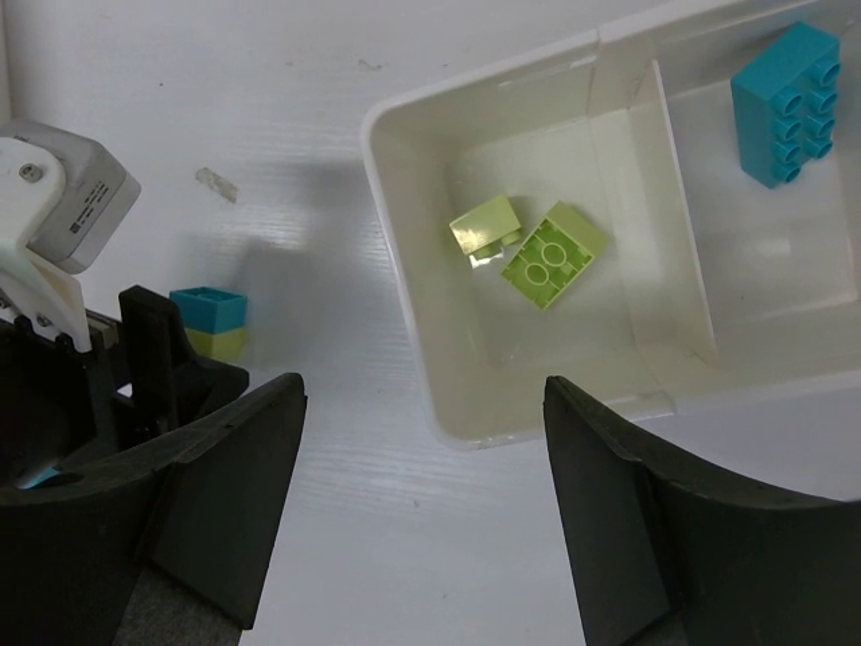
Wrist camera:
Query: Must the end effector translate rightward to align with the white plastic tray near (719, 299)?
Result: Yes
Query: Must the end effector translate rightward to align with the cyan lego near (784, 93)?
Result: Yes
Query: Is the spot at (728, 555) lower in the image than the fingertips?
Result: Yes.
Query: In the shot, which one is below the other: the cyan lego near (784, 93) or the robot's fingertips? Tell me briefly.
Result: The robot's fingertips appear below the cyan lego near (784, 93) in the shot.
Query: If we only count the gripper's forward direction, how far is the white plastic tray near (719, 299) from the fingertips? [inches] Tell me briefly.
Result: It's 4.1 inches.
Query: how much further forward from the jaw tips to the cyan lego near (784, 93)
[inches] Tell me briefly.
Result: Still 4.4 inches.
